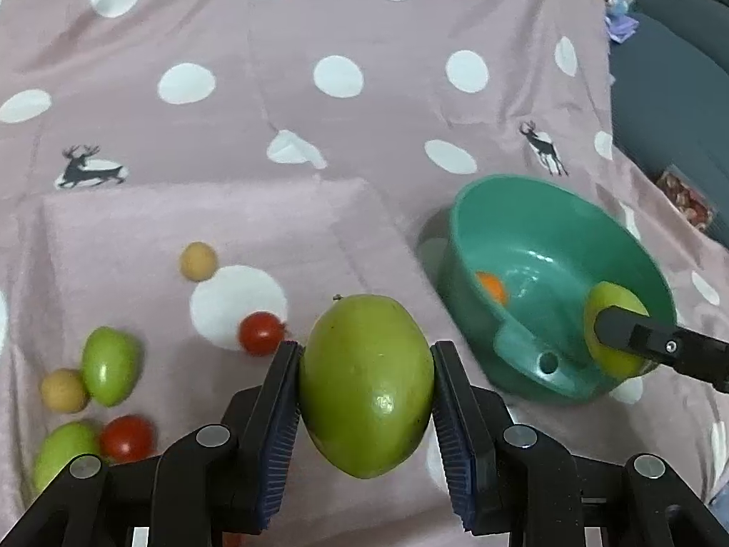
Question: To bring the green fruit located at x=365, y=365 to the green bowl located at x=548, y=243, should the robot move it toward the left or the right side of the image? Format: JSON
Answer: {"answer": "right"}

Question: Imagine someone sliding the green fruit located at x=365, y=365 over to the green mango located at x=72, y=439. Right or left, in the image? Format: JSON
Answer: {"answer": "left"}

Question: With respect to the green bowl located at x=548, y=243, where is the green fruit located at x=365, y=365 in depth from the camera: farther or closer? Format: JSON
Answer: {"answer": "closer"}

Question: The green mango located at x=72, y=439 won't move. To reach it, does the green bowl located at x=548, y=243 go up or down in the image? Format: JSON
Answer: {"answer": "down"}

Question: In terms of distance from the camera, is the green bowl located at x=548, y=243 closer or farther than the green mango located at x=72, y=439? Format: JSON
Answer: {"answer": "farther"}

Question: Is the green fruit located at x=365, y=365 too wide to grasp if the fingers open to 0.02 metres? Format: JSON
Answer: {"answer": true}

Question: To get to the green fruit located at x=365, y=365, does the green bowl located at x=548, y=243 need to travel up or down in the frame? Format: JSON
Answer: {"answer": "down"}

